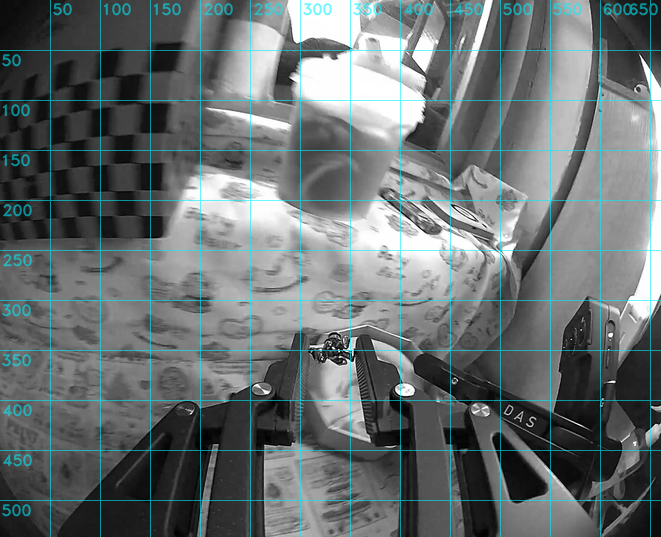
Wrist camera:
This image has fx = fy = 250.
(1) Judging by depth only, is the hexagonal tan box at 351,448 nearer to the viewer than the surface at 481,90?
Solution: yes
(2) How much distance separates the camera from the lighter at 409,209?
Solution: 9.1 in
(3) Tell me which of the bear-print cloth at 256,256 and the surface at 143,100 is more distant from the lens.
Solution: the bear-print cloth at 256,256
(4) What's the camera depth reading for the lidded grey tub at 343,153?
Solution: 5.8 in
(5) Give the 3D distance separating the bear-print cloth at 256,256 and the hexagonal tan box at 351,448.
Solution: 6.2 in
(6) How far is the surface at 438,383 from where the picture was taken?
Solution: 6.2 in
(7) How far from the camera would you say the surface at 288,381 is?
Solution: 3.2 in
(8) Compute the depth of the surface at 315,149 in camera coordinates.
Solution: 5.8 in
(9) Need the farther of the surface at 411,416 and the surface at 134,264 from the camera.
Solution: the surface at 134,264
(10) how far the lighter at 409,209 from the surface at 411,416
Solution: 8.1 in
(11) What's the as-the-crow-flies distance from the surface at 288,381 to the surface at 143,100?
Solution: 4.8 in
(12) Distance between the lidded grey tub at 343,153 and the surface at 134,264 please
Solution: 5.9 in
